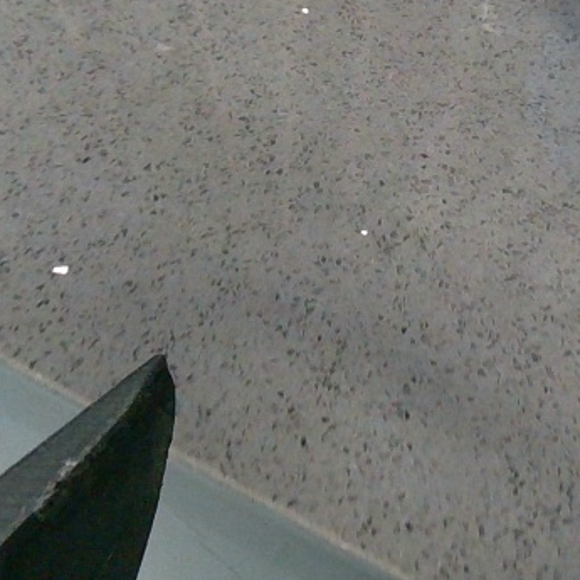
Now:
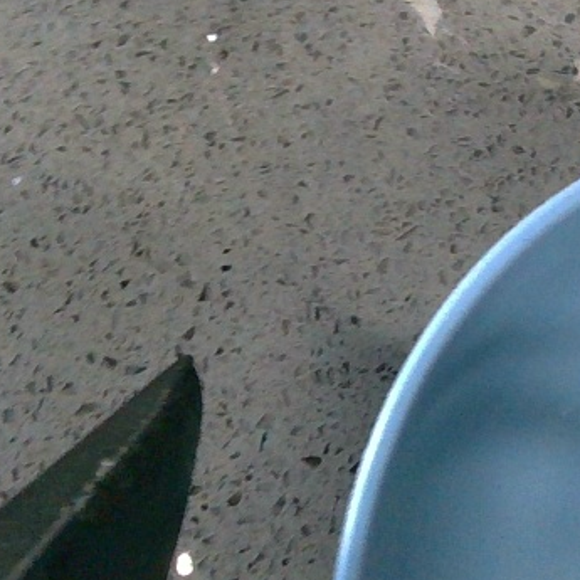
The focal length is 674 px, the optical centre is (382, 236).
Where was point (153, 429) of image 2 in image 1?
on the gripper
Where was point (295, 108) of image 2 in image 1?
out of view
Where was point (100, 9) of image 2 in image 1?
out of view
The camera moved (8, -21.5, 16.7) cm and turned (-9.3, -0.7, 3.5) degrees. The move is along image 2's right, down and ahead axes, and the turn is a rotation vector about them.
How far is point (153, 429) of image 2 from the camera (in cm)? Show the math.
Match in image 1: it moves with the camera, so can't triangulate
Depth ≈ 8.1 cm
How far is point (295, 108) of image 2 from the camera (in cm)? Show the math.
Match in image 1: out of view, so can't triangulate
Depth ≈ 15.3 cm
